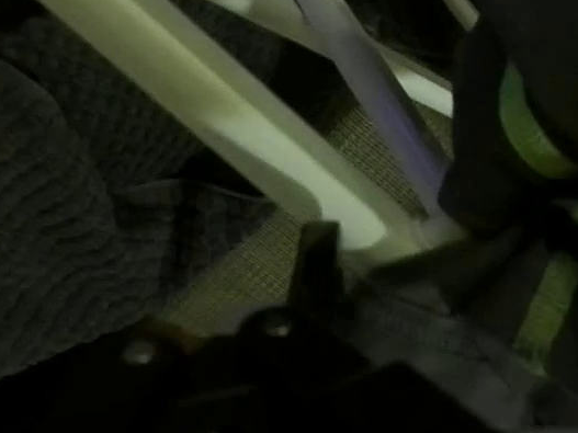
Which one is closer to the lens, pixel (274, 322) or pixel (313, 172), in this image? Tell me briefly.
It looks like pixel (274, 322) is nearer.
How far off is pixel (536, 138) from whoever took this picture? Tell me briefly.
It's 0.15 m away.
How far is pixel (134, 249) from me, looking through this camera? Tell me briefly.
It's roughly 0.54 m from the lens.
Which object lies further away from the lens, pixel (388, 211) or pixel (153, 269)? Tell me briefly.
My answer is pixel (153, 269).
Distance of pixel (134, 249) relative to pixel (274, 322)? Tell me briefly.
About 0.43 m apart.
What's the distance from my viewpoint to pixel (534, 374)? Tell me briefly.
The depth is 0.15 m.
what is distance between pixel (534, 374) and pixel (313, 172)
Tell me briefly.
About 0.06 m.
